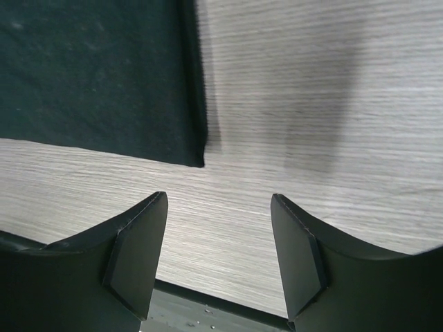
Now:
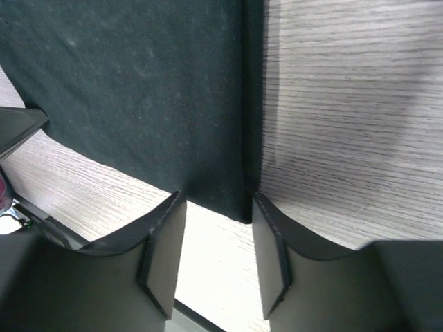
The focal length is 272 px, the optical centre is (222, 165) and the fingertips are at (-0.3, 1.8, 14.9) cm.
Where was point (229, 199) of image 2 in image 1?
[182, 145]
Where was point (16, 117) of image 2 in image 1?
out of view
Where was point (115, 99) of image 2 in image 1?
[69, 76]
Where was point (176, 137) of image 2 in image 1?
[130, 101]
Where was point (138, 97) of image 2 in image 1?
[91, 70]
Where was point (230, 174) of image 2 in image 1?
[181, 121]
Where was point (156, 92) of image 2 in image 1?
[108, 62]
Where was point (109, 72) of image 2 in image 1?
[59, 50]
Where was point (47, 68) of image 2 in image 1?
out of view
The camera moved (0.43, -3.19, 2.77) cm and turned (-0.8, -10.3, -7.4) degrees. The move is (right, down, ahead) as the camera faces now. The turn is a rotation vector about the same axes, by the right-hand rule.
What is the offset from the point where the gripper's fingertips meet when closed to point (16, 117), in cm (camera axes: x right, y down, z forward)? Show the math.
Same point in image 1: out of view, so can't triangulate
Depth ≈ 23.4 cm
Right of the camera ≈ -17.9 cm
Down from the camera ≈ -4.2 cm
From the fingertips = (right, down, depth) - fingertips = (-17.9, -4.2, 23.4) - (-0.3, 1.8, 14.9) = (-17.6, -6.0, 8.5) cm
Between the fingers? no
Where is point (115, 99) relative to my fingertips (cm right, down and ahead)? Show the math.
Same point in image 1: (69, 76)
Lens distortion: small
With the camera's turn undone = (69, 76) rotated by (0.8, 10.3, 7.4) degrees = (139, 64)
Parallax in y = 64 - 99 = -35 px
Pixels from centre = 64 - 165 = -101 px
Depth = (focal length × move down - pixels from centre × move ahead) / parallax = (272 × (-3.19) - (-101) × 2.77) / (-35) = (-867.68 - (-279.77)) / (-35) = -587.91 / (-35) = 16.8 cm
Right of the camera = (x - centre x) × depth / focal length = (115 - 222) × 16.8 / 272 = -6.6 cm
Down from the camera = (y - centre y) × depth / focal length = (99 - 165) × 16.8 / 272 = -4.1 cm
From the fingertips = (right, down, depth) - fingertips = (-6.6, -4.1, 16.8) - (-0.3, 1.8, 14.9) = (-6.3, -5.9, 1.9) cm
Between the fingers? no
